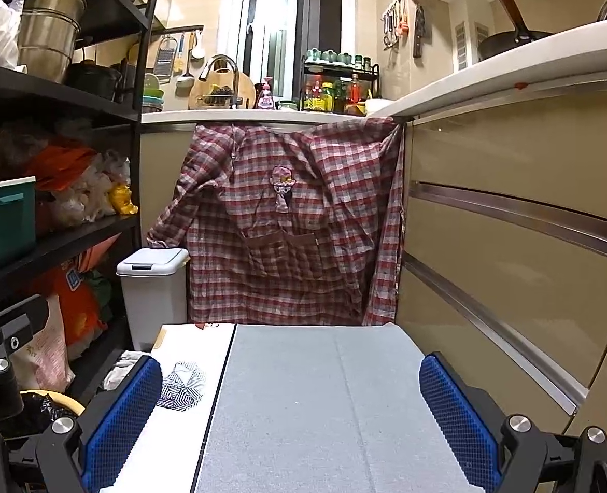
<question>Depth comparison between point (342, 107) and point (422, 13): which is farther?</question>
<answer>point (342, 107)</answer>
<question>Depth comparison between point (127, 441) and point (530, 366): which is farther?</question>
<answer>point (530, 366)</answer>
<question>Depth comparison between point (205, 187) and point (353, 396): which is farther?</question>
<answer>point (205, 187)</answer>
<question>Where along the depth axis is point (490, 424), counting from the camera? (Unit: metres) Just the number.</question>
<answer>0.068</answer>
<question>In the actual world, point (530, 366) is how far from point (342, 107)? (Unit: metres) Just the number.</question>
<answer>1.442</answer>
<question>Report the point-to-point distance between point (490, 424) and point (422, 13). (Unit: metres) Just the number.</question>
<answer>1.554</answer>
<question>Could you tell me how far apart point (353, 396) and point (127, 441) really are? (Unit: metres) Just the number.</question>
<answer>0.419</answer>
